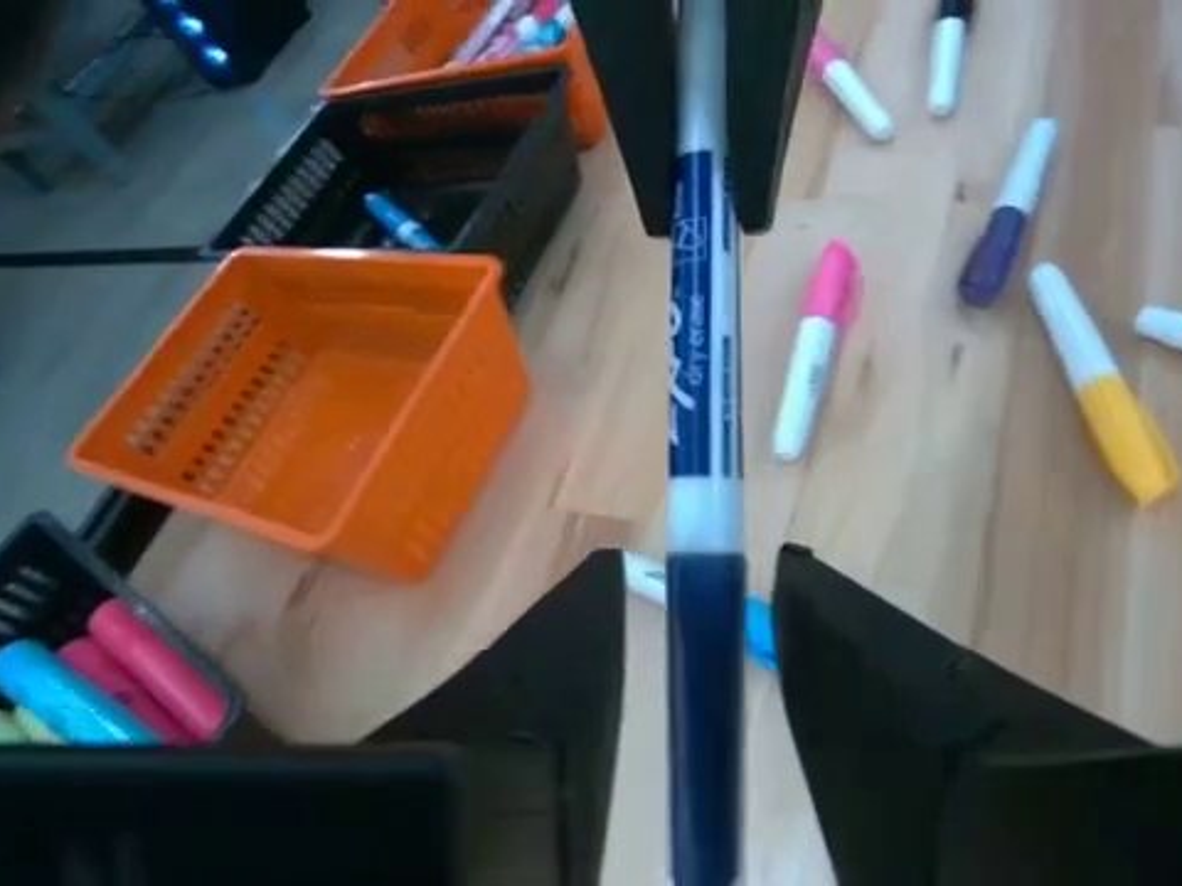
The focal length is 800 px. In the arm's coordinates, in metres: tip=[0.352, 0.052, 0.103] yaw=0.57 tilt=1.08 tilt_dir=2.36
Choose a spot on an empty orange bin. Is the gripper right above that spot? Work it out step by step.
Empty orange bin: pixel (306, 419)
Going straight down, the gripper lands at: (704, 589)
Gap right in the image ~ -0.202 m
Gap up in the image ~ 0.174 m
Image right, in the arm's axes = (cos(yaw), sin(yaw)) = (cos(0.57), sin(0.57)) = (0.842, 0.540)
Image up, in the arm's axes = (-sin(yaw), cos(yaw)) = (-0.540, 0.842)
Move = gap right * image right + gap up * image up = -0.202 * (0.842, 0.540) + 0.174 * (-0.540, 0.842) = (-0.264, 0.037) m
Target = tip + move = (0.352, 0.052) + (-0.264, 0.037) = (0.088, 0.089) m
Distance to move = sqrt((-0.264)**2 + 0.037**2) = 0.267 m
Lined up (within 0.02 m)? 0.267 >= 0.02, so no
